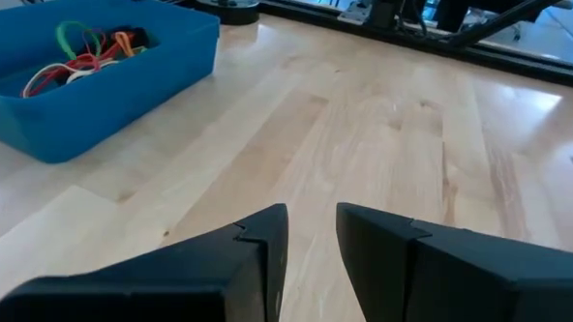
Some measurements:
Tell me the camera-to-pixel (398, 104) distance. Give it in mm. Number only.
402

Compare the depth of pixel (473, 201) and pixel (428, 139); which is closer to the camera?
pixel (473, 201)

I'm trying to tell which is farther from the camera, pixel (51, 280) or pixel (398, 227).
pixel (398, 227)

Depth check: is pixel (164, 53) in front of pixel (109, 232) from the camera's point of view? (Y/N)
N

